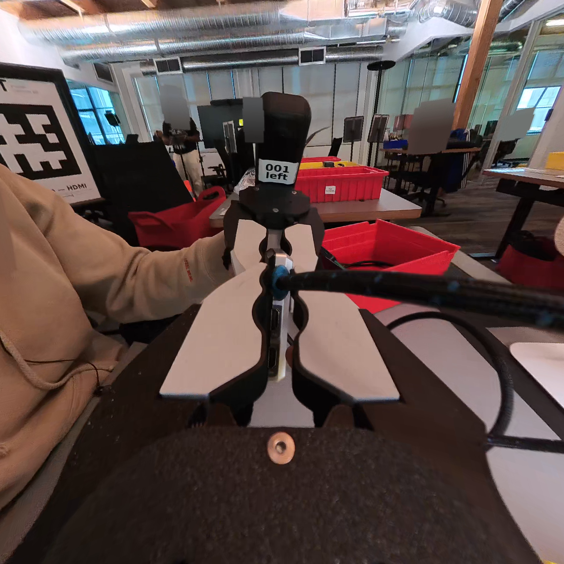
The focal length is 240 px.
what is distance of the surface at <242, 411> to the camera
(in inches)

approximately 11.6 inches

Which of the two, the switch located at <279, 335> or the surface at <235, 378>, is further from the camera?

the switch located at <279, 335>

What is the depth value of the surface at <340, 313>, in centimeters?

approximately 9.2 centimeters

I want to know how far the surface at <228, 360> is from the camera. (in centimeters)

approximately 7.2 centimeters

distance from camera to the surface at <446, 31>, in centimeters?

approximately 401.5 centimeters

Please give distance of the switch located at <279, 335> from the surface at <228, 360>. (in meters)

approximately 0.079 meters

